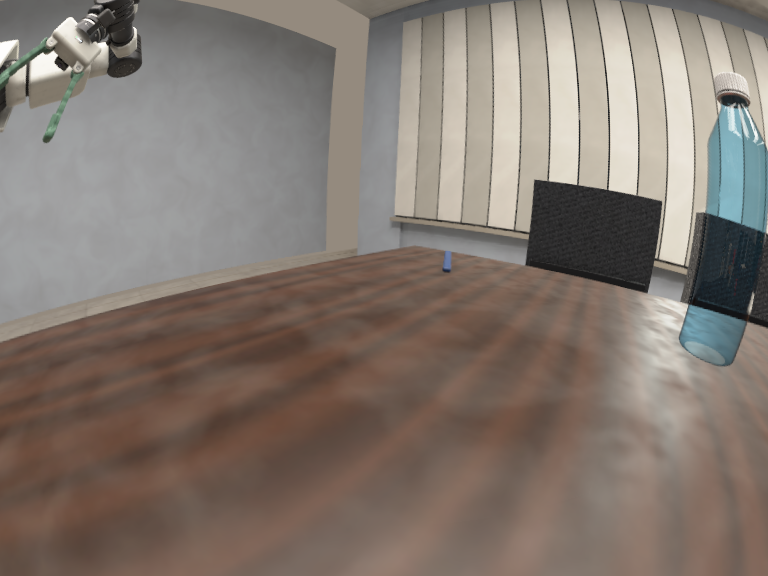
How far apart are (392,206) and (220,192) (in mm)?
1997

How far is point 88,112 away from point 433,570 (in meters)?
3.65

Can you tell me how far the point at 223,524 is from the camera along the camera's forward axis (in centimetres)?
6.2

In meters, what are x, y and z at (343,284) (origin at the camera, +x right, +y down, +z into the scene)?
(-0.042, -0.004, 0.309)

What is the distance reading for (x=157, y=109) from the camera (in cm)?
213.1

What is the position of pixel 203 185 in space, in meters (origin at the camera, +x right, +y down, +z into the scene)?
(-2.017, -1.145, 2.843)

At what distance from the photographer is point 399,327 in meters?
0.21

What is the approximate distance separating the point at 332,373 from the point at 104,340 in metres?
0.17

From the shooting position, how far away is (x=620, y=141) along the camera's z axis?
1647mm

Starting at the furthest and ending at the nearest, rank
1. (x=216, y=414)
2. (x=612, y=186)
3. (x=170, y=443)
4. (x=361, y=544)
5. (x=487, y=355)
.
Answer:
1. (x=612, y=186)
2. (x=487, y=355)
3. (x=216, y=414)
4. (x=170, y=443)
5. (x=361, y=544)

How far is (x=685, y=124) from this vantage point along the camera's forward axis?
123.6 cm

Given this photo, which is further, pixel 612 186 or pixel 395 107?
pixel 395 107

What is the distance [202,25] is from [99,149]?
1818mm

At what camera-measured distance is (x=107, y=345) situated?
144 millimetres

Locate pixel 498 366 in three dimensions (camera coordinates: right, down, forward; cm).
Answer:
(6.7, 4.6, 16.4)

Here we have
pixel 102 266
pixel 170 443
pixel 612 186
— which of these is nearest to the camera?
pixel 170 443

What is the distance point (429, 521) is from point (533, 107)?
9.142 ft

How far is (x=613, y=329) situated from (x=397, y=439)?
8.93 inches

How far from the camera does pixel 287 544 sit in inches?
2.40

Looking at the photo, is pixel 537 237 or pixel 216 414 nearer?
pixel 216 414

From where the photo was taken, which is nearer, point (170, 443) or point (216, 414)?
point (170, 443)

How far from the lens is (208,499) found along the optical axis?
0.07m

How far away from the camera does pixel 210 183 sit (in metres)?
2.90
